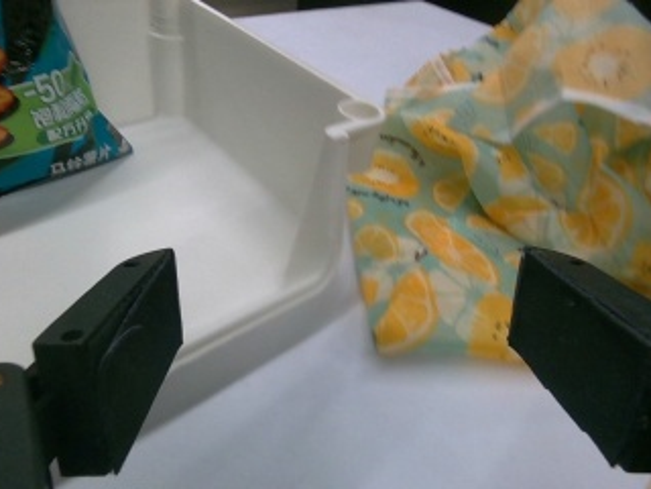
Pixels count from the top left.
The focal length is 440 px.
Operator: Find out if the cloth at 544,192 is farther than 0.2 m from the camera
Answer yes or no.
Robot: Yes
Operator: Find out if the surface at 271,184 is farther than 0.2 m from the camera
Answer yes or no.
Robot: Yes
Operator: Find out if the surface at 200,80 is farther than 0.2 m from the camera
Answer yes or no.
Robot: Yes
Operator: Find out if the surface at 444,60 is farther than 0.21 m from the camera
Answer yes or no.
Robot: Yes
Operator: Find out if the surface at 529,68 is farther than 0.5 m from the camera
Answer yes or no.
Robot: No
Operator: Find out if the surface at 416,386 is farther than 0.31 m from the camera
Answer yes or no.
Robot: No
